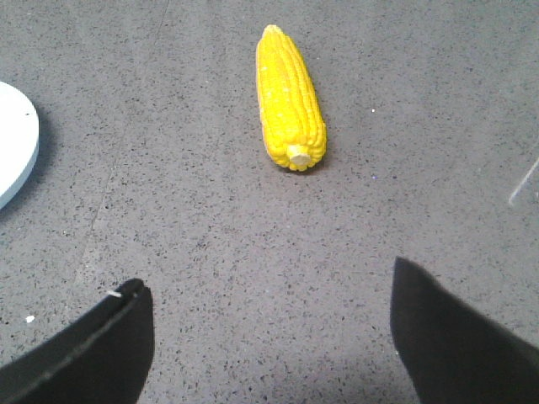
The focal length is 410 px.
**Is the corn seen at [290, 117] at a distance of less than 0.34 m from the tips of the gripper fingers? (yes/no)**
Yes

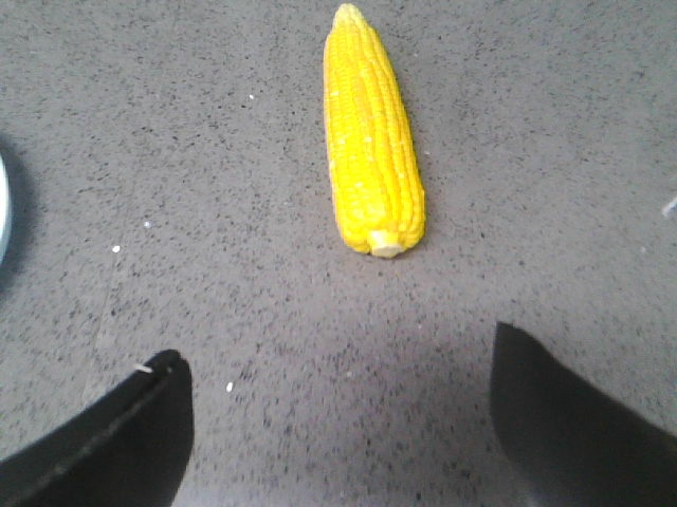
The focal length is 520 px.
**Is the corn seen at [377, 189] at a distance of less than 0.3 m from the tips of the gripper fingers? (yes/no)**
Yes

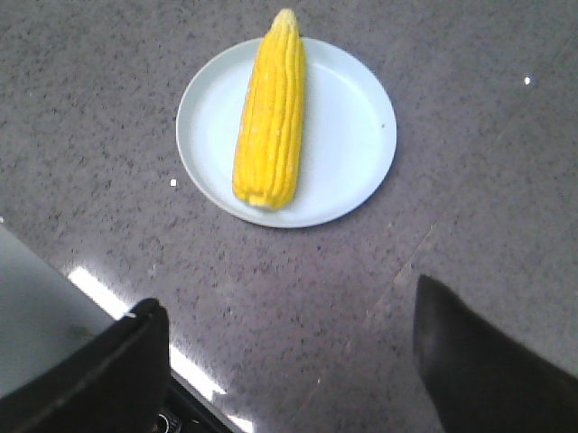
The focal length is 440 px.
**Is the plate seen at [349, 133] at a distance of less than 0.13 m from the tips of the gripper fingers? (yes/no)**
No

